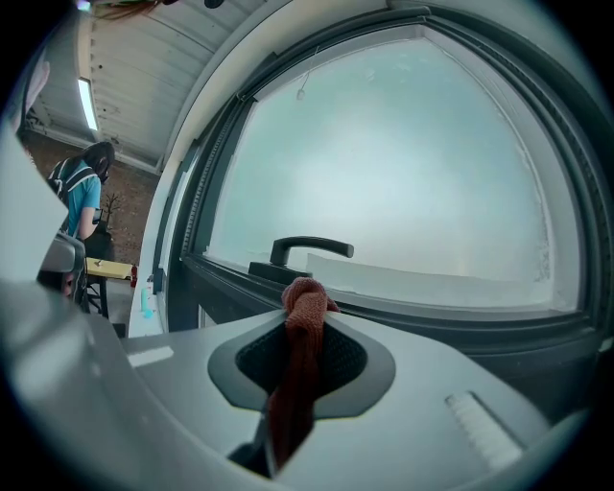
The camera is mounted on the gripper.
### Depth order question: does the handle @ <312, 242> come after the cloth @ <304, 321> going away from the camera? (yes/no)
Yes.

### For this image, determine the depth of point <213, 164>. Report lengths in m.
0.437 m.

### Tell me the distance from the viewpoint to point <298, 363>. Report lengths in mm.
82 mm.

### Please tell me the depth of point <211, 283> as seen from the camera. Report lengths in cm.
21.5 cm.

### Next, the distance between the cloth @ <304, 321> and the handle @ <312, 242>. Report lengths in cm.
10.4 cm.

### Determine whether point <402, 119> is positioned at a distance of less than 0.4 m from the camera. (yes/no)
Yes.

